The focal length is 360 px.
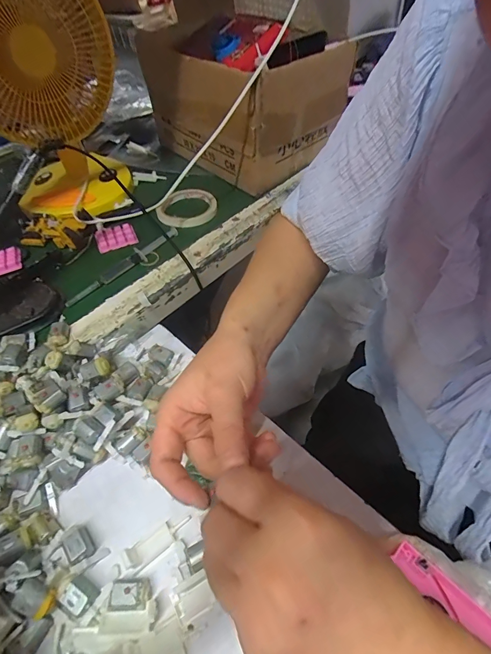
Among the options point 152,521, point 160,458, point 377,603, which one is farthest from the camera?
point 152,521

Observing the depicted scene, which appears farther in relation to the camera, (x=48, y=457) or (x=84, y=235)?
(x=84, y=235)

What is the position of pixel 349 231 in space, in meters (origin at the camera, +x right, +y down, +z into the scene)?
(0.094, -0.086, 0.321)

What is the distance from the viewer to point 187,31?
1.492 meters

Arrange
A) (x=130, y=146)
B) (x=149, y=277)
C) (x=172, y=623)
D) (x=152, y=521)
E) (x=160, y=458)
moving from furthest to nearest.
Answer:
(x=130, y=146) > (x=149, y=277) > (x=152, y=521) > (x=172, y=623) > (x=160, y=458)

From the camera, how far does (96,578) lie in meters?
0.292

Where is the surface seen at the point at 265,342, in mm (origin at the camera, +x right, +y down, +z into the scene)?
(17, 14, 311)

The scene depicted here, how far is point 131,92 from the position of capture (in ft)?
2.920

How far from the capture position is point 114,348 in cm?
41.5

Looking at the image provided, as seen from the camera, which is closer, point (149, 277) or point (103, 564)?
point (103, 564)

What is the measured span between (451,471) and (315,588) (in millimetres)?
196

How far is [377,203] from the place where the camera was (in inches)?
11.41

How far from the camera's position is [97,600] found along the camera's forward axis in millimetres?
275

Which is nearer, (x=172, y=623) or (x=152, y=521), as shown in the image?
(x=172, y=623)

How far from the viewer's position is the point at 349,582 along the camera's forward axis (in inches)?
5.93

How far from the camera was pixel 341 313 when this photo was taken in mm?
750

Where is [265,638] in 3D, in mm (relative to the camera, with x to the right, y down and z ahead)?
(8, 127, 146)

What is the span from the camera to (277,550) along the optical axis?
0.156m

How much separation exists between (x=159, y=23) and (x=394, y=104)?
1551 millimetres

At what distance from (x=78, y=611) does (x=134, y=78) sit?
1058mm

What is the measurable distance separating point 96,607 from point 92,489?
0.306ft

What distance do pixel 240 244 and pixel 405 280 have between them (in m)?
0.327

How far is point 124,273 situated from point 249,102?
0.973 ft
